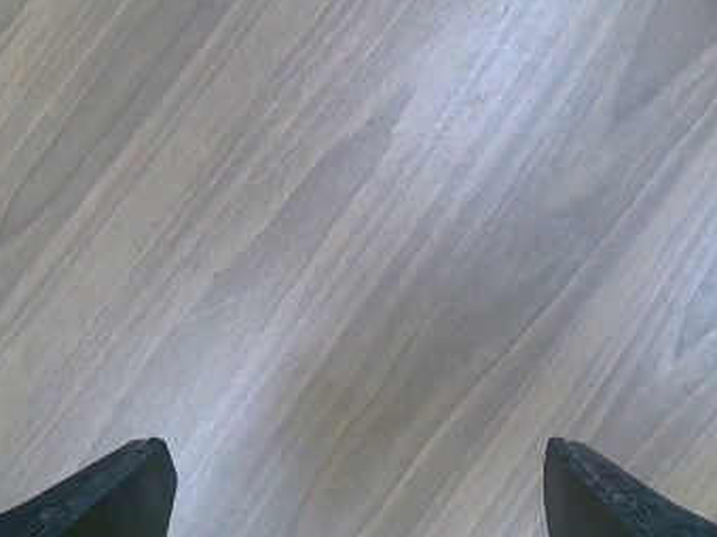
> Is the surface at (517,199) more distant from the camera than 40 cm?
no
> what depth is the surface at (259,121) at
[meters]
0.294 m
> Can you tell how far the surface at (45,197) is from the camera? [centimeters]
29.3 cm
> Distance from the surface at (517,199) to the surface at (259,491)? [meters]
0.135 m
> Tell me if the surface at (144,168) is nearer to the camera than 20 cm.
no
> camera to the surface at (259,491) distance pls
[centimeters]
28.2 cm
